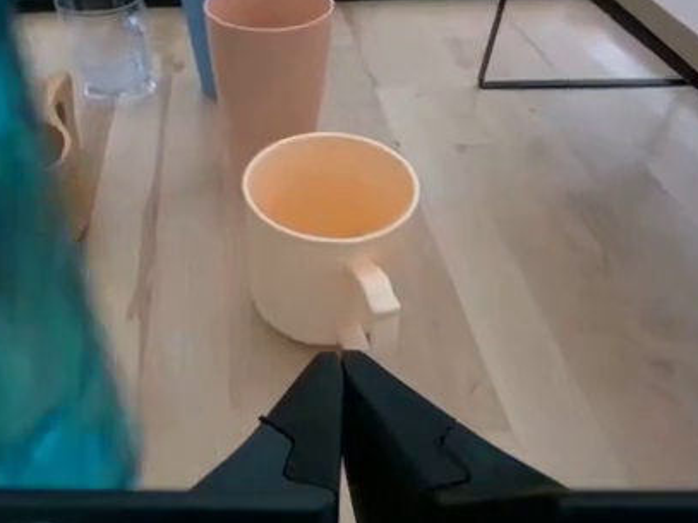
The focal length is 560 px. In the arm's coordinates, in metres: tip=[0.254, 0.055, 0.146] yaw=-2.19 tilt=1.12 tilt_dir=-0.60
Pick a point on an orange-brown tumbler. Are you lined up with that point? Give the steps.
Orange-brown tumbler: pixel (268, 54)
Where the gripper would land if lowered straight down: below the picture
Error right in the picture ≈ -0.020 m
Error up in the picture ≈ 0.240 m
Picture right, in the arm's axes = (cos(yaw), sin(yaw)) = (cos(-2.19), sin(-2.19)) = (-0.580, -0.814)
Picture up, in the arm's axes = (-sin(yaw), cos(yaw)) = (0.814, -0.580)
Move = error right · picture right + error up · picture up = -0.020 · (-0.580, -0.814) + 0.240 · (0.814, -0.580) = (0.207, -0.123) m
Goal = tip + move = (0.254, 0.055) + (0.207, -0.123) = (0.461, -0.068) m
Length of the move = √(0.207² + (-0.123)²) = 0.241 m
Lined up (within 0.02 m)? 0.241 ≥ 0.02, so no
